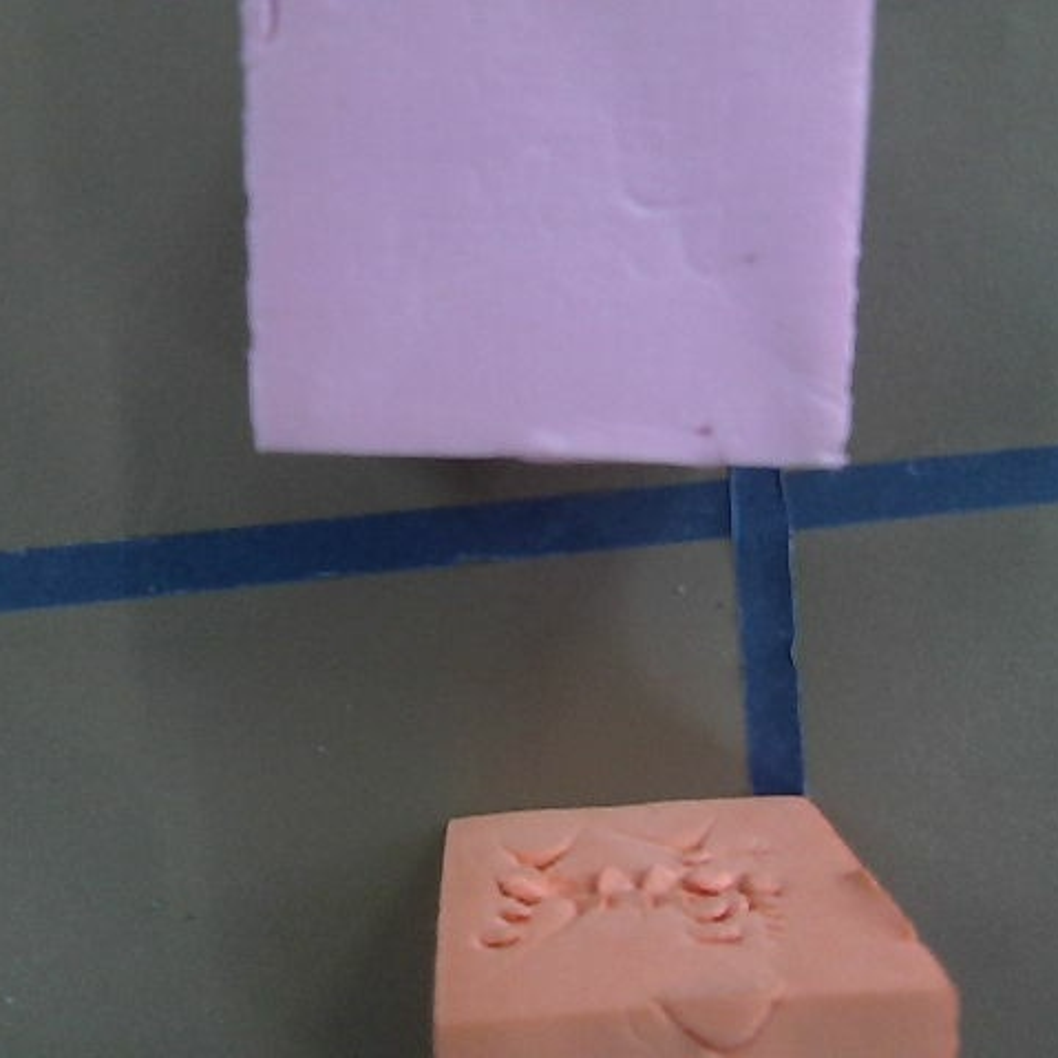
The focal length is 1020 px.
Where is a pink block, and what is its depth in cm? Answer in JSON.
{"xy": [551, 217], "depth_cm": 10.2}
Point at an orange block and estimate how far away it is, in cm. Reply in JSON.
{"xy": [685, 937], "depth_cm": 12.8}
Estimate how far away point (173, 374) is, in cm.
15.9
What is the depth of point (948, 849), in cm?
17.9
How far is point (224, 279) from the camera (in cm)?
15.7
